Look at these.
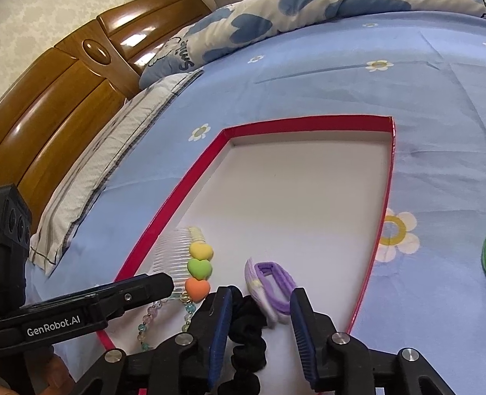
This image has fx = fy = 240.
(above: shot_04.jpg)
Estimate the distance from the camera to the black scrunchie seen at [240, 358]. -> approx. 11.4 cm
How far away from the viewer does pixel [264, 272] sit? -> approx. 15.3 cm
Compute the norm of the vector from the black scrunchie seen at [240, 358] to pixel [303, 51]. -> approx. 56.0 cm
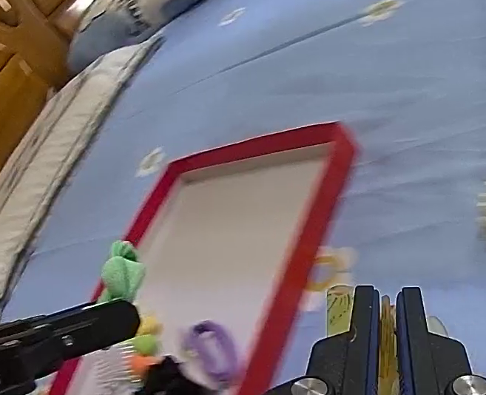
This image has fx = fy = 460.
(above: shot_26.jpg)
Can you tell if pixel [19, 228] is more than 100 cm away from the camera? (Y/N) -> N
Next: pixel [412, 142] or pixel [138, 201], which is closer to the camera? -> pixel [412, 142]
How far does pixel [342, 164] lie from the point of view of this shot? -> approx. 29.9 cm
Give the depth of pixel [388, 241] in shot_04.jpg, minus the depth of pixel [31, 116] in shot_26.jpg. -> -97.8 cm
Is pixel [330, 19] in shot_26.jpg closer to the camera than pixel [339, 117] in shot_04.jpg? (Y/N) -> N
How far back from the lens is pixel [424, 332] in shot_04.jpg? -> approx. 8.8 cm
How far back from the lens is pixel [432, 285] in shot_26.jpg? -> approx. 21.1 cm
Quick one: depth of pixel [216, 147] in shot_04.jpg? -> approx. 30.2 cm
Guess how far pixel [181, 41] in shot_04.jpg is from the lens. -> approx. 79.2 cm
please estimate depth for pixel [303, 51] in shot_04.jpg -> approx. 45.4 cm
